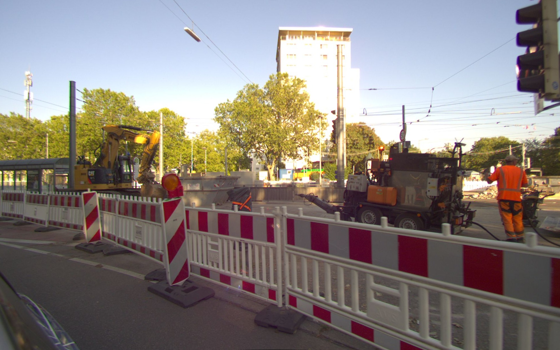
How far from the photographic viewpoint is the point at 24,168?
2125 centimetres

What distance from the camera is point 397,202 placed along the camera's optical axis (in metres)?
6.82

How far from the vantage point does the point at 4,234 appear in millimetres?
7920

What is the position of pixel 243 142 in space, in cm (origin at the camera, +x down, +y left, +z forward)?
(-520, 545, 4927)

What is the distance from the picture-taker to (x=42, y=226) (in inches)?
341

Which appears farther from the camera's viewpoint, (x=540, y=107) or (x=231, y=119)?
(x=231, y=119)

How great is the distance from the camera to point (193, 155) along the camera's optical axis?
6553 centimetres

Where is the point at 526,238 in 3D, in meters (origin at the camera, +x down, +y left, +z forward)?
(1.24, -4.99, 5.78)

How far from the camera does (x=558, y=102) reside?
346 centimetres

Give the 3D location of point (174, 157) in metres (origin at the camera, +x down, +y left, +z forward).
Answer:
(-3.43, 21.42, 61.64)

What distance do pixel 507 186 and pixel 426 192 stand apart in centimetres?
146

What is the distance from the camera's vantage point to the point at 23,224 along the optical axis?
31.1 ft

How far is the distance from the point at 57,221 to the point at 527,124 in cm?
3100

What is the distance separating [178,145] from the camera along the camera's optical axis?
64193 millimetres

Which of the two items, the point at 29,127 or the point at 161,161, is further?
the point at 29,127

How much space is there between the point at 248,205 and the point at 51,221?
7.00 meters

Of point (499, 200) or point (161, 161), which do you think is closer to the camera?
point (499, 200)

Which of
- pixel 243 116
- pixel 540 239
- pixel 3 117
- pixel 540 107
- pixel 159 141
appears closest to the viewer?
pixel 540 107

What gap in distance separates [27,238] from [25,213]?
2.85m

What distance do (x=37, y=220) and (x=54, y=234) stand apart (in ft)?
5.42

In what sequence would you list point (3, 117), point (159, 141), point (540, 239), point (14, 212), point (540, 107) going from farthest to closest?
point (3, 117)
point (159, 141)
point (14, 212)
point (540, 239)
point (540, 107)

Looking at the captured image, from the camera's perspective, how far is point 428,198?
6.50 meters

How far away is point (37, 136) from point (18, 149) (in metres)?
7.85
